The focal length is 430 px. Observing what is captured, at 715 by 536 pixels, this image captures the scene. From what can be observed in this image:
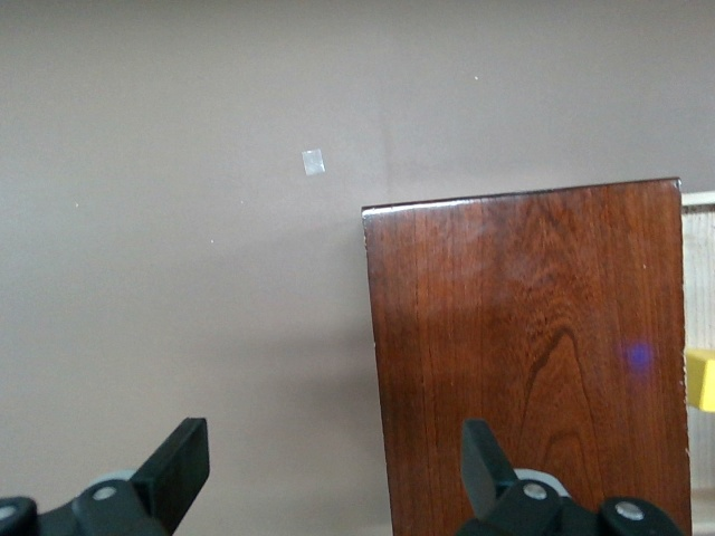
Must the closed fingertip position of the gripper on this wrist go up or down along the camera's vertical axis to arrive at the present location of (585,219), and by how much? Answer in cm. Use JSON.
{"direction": "up", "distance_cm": 10.5}

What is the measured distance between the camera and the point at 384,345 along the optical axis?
1.171 ft

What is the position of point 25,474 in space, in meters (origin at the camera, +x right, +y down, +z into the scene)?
(-0.464, 0.278, 0.595)

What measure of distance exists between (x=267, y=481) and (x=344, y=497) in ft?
0.353

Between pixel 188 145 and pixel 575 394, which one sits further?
pixel 188 145

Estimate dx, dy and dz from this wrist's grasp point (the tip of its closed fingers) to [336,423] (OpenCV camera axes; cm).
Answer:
(-2.2, 14.0, 41.6)

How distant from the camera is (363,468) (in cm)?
58.5

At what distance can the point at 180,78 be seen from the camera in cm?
54.5

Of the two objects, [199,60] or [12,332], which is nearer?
[199,60]

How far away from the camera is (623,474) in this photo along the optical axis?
1.198ft

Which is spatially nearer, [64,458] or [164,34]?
[164,34]

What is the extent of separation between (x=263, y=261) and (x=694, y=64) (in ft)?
1.945

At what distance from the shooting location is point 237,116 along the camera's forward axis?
54.8 centimetres

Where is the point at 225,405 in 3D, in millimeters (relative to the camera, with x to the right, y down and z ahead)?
(-183, 179, 581)

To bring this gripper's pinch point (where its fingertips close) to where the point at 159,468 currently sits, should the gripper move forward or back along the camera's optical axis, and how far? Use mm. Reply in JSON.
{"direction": "back", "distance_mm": 44}

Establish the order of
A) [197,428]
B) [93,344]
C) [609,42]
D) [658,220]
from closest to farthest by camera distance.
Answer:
[197,428] < [658,220] < [609,42] < [93,344]

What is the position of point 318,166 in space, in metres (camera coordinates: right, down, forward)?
(-0.054, -0.135, 0.552)

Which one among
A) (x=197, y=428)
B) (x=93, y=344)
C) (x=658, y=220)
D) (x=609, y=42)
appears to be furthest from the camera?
(x=93, y=344)

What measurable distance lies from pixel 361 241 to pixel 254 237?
139mm

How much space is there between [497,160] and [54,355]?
64.2cm

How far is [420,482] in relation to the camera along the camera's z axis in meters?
0.367

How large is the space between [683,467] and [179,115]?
2.132ft

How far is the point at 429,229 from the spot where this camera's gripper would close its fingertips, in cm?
21.8

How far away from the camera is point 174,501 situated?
126 millimetres

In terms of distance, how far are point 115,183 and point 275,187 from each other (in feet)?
0.686

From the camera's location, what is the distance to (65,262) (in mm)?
569

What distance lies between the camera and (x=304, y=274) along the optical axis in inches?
22.21
